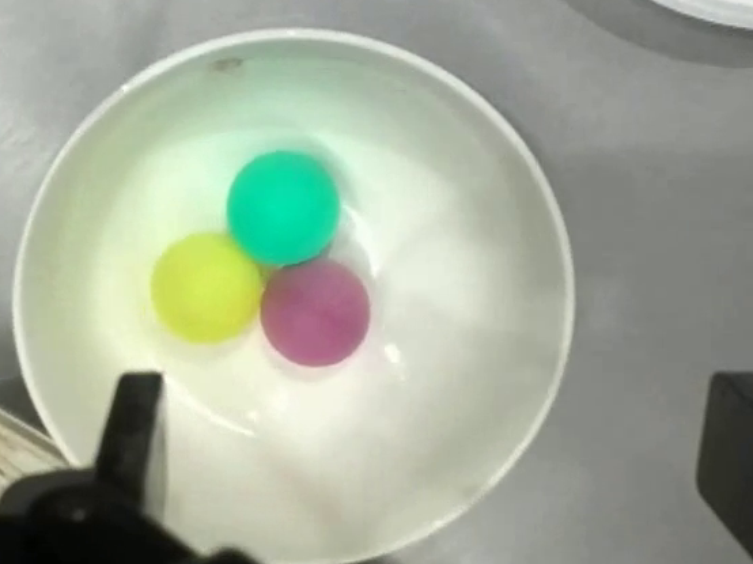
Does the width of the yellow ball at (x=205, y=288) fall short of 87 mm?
Yes.

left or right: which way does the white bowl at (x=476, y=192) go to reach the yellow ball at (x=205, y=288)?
left

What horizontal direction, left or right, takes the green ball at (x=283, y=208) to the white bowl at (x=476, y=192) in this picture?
right

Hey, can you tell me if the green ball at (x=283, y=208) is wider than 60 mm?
No.

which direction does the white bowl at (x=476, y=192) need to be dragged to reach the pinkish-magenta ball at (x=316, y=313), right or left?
left

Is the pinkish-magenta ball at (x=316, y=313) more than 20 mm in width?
Yes.

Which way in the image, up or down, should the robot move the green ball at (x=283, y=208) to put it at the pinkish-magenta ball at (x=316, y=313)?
down

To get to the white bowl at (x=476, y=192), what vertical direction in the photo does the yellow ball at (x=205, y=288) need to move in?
up

